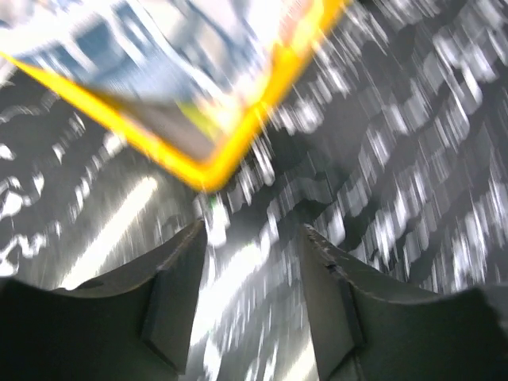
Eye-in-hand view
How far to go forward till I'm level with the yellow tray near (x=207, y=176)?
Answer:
9.1 cm forward.
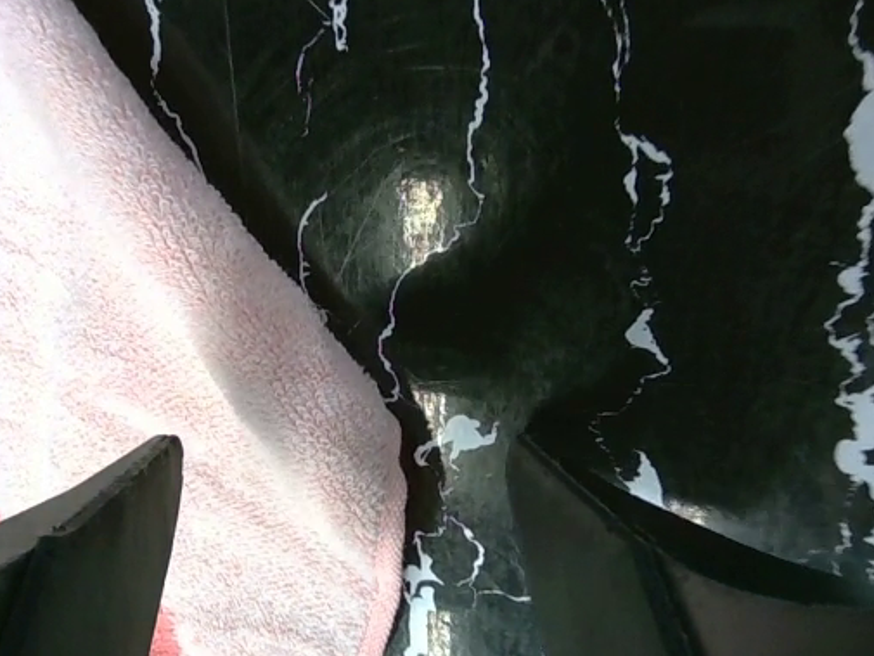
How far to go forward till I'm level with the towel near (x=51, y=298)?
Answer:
6.2 cm forward.
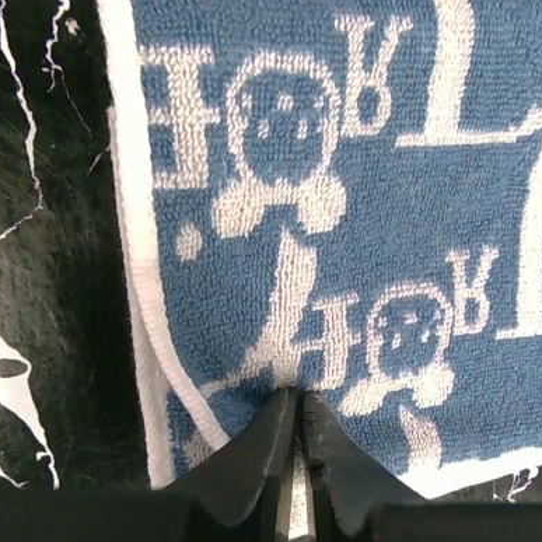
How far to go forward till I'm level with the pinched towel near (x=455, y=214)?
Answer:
3.3 cm forward.
